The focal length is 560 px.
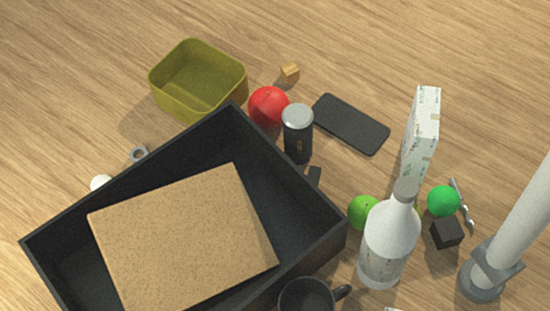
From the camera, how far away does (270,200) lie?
1012 mm

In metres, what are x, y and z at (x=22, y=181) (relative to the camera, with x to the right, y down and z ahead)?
(-0.459, 0.048, 1.058)

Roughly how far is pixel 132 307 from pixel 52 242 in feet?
0.612

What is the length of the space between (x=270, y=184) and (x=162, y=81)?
31.4cm

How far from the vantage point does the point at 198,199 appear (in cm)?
92.5

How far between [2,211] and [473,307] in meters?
0.826

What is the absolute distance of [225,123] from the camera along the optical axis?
39.84 inches

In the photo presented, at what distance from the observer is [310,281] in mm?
876

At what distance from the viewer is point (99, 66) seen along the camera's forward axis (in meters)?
1.188

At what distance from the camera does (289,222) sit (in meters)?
0.989

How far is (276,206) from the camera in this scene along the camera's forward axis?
1006 mm

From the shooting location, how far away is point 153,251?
2.863ft

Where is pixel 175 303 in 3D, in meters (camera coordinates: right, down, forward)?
(-0.148, 0.222, 0.857)

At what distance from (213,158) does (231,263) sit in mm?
232

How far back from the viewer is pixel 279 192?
1019 millimetres

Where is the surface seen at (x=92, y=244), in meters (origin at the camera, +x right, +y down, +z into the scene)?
(-0.311, 0.153, 0.986)

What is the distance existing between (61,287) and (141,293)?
0.143 meters

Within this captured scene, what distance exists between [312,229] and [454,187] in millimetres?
268
